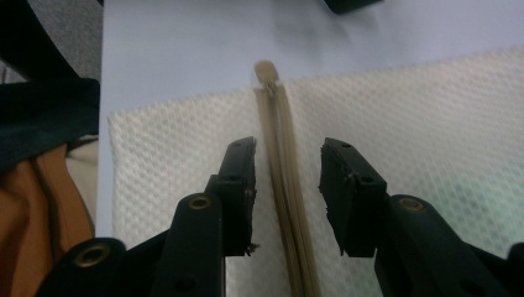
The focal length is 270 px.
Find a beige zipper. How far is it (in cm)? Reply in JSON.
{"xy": [272, 97], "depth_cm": 14.1}
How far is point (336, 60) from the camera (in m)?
0.15
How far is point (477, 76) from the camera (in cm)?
14.0
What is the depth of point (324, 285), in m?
0.12
